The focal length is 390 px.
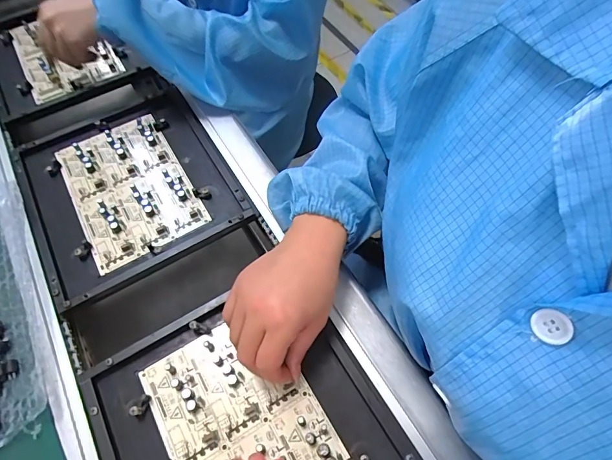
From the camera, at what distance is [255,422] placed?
1.166 ft

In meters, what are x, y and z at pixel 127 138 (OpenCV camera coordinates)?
(-0.244, -0.125, 0.532)

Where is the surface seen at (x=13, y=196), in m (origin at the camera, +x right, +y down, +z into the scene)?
(-0.347, -0.039, 0.459)

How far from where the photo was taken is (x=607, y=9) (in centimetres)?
18.1

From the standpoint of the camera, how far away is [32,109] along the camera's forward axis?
56.4 centimetres

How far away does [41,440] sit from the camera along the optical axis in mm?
346

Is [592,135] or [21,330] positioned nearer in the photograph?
[592,135]

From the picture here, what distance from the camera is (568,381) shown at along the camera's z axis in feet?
0.670

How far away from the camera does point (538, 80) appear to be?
20.8cm

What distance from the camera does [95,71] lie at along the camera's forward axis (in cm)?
60.5

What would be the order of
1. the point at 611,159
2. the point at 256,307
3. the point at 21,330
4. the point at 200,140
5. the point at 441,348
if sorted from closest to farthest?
1. the point at 611,159
2. the point at 441,348
3. the point at 256,307
4. the point at 21,330
5. the point at 200,140

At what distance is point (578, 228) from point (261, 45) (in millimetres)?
454

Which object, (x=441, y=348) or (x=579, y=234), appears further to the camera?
(x=441, y=348)

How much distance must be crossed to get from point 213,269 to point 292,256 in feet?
0.801

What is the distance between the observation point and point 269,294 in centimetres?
32.0

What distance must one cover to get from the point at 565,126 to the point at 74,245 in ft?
1.542

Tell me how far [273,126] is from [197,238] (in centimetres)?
41.4

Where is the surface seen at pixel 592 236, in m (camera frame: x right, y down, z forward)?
(0.137, 0.003, 0.185)

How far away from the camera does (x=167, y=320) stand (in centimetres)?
53.5

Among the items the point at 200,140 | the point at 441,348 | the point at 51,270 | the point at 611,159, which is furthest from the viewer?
the point at 200,140

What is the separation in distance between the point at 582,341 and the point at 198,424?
0.311m

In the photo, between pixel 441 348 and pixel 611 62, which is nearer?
pixel 611 62

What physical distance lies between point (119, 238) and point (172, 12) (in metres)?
0.295
